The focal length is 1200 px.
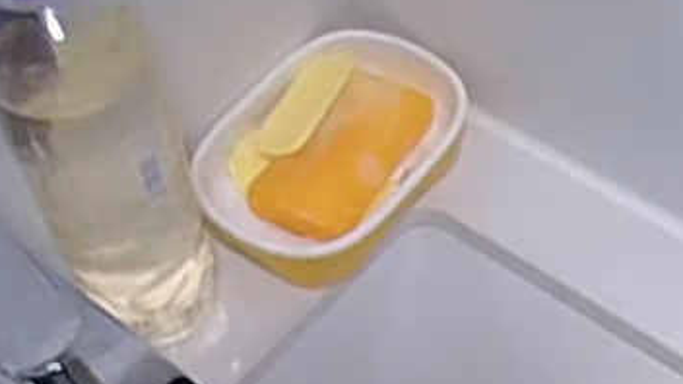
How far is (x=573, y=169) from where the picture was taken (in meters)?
0.618

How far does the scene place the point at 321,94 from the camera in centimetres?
62.7

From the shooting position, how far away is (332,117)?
60.5 cm

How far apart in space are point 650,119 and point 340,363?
0.210 meters

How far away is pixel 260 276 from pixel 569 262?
164 millimetres

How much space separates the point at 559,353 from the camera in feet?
2.008

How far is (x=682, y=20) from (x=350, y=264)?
19.7 centimetres

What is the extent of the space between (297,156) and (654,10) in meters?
0.185

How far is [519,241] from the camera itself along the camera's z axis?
63.2cm

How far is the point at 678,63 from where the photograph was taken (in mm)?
526

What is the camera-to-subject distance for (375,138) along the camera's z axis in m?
0.603

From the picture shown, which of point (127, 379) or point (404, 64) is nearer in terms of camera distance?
point (127, 379)

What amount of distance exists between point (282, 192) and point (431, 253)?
8.9 centimetres

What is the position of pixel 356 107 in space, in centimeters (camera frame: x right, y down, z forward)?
(0.8, -4.3, 61.1)

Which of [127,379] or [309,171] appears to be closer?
[127,379]

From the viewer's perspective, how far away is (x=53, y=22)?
16.83 inches

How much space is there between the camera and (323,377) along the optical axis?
64.2 centimetres

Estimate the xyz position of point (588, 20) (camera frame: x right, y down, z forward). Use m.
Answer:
(0.113, -0.079, 0.546)

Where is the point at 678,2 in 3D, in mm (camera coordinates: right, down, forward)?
(142, -80, 502)

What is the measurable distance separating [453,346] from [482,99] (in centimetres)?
13.1

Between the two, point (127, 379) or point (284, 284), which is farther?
point (284, 284)
